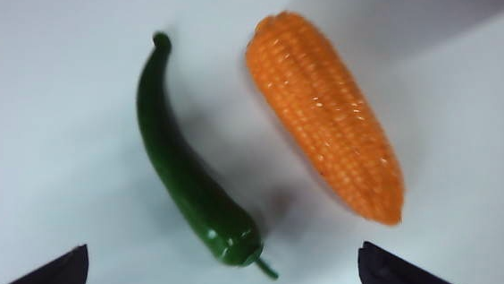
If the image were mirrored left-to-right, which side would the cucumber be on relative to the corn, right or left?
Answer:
right
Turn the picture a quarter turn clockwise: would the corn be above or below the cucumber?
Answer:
below
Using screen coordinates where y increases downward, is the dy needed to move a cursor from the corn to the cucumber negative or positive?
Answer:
positive
